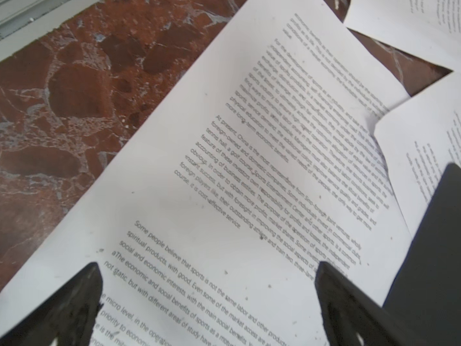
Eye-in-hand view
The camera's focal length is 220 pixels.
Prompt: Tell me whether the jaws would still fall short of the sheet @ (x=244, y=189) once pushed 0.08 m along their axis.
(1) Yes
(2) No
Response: 2

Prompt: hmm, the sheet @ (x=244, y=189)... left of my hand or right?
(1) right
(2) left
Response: 1

